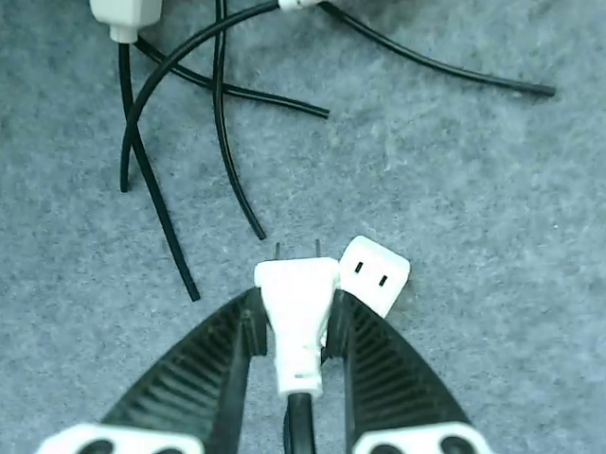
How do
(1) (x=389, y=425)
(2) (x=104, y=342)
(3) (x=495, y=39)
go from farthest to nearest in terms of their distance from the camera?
1. (2) (x=104, y=342)
2. (3) (x=495, y=39)
3. (1) (x=389, y=425)

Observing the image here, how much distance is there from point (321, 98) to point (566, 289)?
0.136 meters

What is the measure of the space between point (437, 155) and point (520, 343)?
9.7 centimetres

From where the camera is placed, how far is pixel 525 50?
164 mm

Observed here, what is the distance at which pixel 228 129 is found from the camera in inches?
7.80

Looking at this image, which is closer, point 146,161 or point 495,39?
point 495,39

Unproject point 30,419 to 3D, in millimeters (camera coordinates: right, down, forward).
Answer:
(-192, 130, 287)

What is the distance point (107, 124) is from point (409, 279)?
0.539 feet

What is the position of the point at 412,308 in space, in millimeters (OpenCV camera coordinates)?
(47, 39, 206)

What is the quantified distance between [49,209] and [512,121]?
0.232m

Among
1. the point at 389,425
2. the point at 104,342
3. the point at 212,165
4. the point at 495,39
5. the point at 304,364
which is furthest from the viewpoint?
the point at 104,342

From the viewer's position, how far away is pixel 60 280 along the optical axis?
24.5cm

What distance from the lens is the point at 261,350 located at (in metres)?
0.117

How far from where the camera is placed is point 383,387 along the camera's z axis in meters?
0.091

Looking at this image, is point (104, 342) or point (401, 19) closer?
point (401, 19)

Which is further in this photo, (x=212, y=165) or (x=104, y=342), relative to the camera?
(x=104, y=342)

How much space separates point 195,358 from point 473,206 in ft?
0.450

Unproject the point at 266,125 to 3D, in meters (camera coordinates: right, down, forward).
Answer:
(-0.022, -0.047, 0.194)

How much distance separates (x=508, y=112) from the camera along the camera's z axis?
17.2 cm

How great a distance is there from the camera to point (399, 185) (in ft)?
0.623

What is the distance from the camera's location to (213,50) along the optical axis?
7.44 inches

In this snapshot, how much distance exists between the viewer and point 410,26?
0.170m

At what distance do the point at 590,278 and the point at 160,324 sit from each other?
216 millimetres
